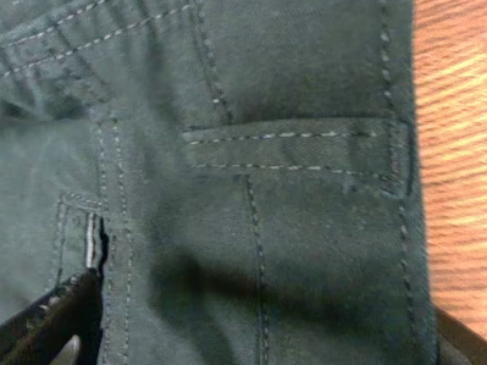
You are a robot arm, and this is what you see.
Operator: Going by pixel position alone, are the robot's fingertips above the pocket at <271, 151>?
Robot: No.
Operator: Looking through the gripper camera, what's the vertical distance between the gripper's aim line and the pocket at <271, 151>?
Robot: 0.04 metres up.
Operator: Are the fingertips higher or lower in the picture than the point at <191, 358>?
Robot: Higher.
